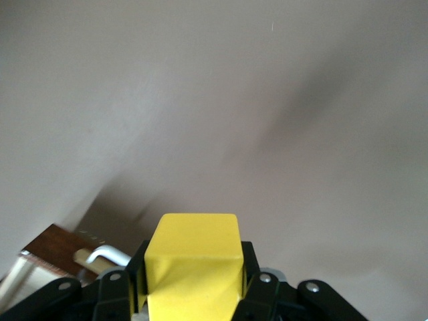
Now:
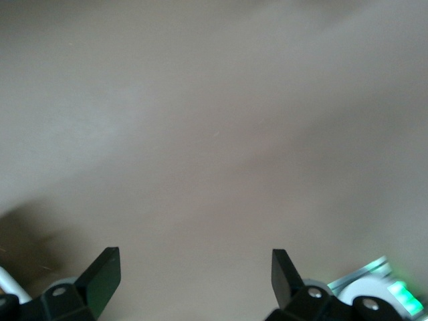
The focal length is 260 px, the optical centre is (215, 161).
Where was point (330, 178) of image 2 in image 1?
out of view
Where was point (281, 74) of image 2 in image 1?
out of view
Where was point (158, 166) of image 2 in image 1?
[220, 93]
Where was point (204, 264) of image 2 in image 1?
[310, 186]
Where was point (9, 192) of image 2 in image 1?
[85, 183]
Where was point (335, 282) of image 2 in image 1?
out of view
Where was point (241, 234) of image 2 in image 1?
[341, 136]
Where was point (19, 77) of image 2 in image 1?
[42, 55]
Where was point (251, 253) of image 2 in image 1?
[361, 155]
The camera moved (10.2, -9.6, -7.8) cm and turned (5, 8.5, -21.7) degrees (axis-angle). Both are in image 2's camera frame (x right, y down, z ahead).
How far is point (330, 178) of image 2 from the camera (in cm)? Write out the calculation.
In image 1: out of view, so can't triangulate
Depth by eye ≈ 59.3 cm
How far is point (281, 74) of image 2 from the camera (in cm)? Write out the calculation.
In image 1: out of view, so can't triangulate
Depth by eye ≈ 53.7 cm
